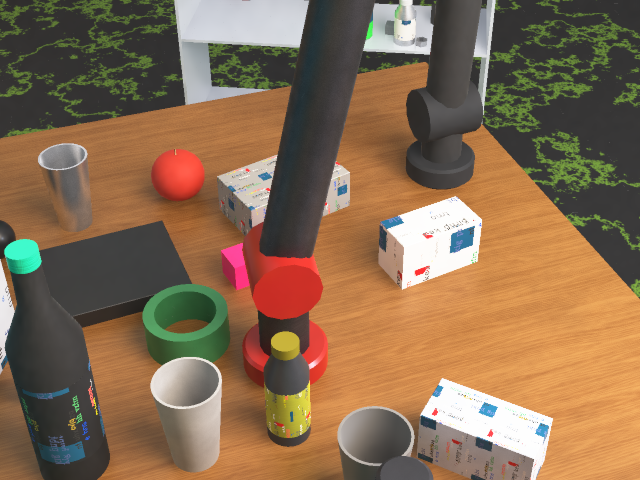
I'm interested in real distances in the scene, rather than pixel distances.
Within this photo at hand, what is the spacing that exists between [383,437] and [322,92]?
0.36 meters

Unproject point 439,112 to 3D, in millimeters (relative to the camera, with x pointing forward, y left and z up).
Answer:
(1409, -171, 182)

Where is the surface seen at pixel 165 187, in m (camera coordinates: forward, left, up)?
(1.425, 0.224, 0.076)

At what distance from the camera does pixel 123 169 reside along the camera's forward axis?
5.031 ft

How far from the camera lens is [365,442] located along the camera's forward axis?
3.361 ft

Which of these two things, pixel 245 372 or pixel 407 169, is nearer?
pixel 245 372

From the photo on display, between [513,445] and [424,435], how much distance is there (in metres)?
0.10

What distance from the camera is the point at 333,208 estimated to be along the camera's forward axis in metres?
1.44

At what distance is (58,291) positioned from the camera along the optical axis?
4.178 ft

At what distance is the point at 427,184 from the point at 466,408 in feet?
1.65

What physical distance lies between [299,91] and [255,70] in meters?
2.49

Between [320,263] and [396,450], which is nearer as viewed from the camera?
[396,450]

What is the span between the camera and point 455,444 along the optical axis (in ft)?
3.42

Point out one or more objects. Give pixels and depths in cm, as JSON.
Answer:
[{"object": "cup", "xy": [68, 184], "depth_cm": 135.0}, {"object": "box", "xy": [112, 272], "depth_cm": 130.2}]

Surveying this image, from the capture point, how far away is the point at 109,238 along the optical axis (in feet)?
4.46

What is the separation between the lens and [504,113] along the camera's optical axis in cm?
316.2

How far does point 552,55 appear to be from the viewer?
346.5cm

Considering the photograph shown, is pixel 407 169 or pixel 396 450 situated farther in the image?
pixel 407 169
